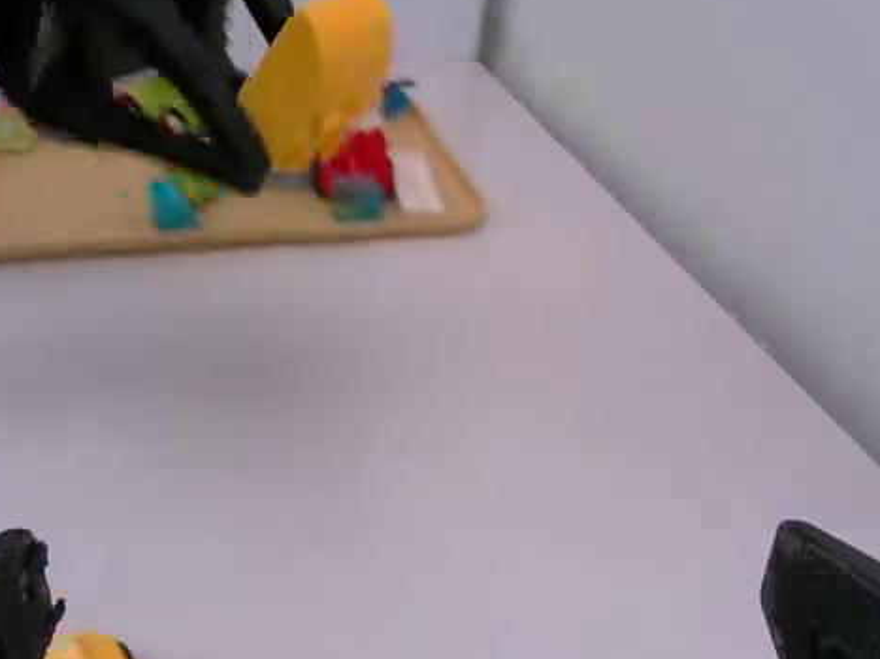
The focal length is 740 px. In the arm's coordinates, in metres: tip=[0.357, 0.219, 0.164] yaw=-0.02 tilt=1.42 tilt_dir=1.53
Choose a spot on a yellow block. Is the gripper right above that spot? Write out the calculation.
Yellow block: pixel (321, 72)
Spot straight below the gripper: below the image
Error right in the image ≈ -0.024 m
Error up in the image ≈ 0.134 m
Image right, in the arm's axes = (cos(yaw), sin(yaw)) = (cos(-0.02), sin(-0.02)) = (1.000, -0.020)
Image up, in the arm's axes = (-sin(yaw), cos(yaw)) = (0.020, 1.000)
Move = error right × image right + error up × image up = -0.024 × (1.000, -0.020) + 0.134 × (0.020, 1.000) = (-0.021, 0.134) m
Goal = tip + move = (0.357, 0.219) + (-0.021, 0.134) = (0.336, 0.353) m
Length of the move = √((-0.021)² + 0.134²) = 0.136 m
Lined up (within 0.02 m)? 0.136 ≥ 0.02, so no
